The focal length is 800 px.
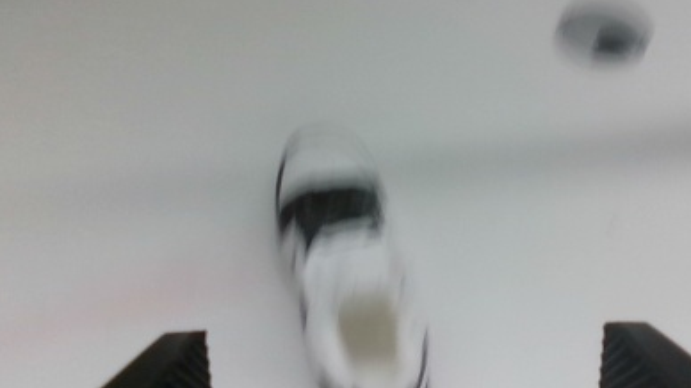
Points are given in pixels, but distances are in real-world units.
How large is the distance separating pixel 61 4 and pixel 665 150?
14.30 inches

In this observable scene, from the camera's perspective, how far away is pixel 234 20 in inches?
19.05

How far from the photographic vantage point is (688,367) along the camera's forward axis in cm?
9.6

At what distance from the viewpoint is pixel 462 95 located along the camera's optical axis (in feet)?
1.469

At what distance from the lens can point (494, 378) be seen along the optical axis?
360 mm

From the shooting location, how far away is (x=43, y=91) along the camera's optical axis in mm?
460

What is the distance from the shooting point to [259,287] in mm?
381

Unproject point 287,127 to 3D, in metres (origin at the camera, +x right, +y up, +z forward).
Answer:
(-0.031, 0.036, 0.439)

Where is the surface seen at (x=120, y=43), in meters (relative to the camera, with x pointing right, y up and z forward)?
(-0.132, 0.088, 0.477)

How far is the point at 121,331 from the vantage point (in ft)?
1.218

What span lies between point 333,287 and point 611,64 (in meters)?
0.244

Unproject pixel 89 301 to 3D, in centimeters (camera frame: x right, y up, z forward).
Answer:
(-11.7, -4.9, 38.1)

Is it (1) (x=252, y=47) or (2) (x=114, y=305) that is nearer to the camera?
(2) (x=114, y=305)

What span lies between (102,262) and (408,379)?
0.563 feet

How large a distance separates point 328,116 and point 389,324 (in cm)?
17.0

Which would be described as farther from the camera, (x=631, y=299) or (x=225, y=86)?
(x=225, y=86)

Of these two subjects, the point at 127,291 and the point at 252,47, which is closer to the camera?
the point at 127,291

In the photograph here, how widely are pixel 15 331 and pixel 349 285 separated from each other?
0.166m

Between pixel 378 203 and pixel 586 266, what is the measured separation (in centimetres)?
11.5

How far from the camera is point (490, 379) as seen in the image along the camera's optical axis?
0.360 meters

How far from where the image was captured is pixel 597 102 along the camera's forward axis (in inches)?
17.45
